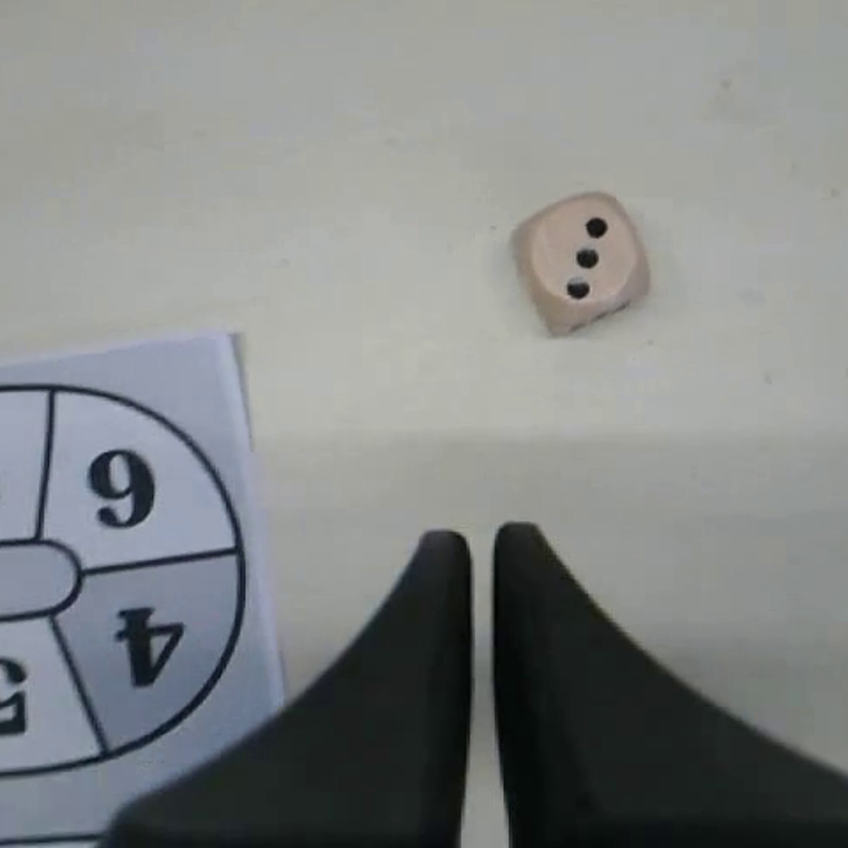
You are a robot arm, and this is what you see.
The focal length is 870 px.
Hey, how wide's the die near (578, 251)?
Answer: 3.0 cm
